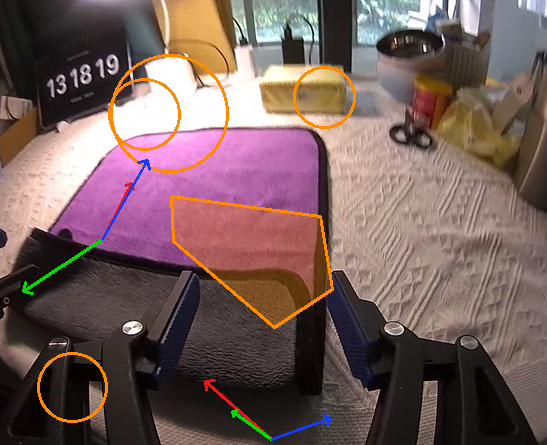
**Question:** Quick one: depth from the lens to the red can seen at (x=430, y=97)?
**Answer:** ~11.2 inches.

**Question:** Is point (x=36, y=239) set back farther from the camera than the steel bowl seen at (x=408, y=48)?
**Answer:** No.

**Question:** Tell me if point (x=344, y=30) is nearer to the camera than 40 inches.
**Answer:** Yes.

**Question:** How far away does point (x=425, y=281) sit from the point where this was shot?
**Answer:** ~6.9 inches.

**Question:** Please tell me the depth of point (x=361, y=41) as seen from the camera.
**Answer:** ~69.7 inches.

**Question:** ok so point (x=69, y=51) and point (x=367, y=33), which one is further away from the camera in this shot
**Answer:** Point (x=367, y=33).

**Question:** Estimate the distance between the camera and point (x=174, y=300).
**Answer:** ~3.6 inches.

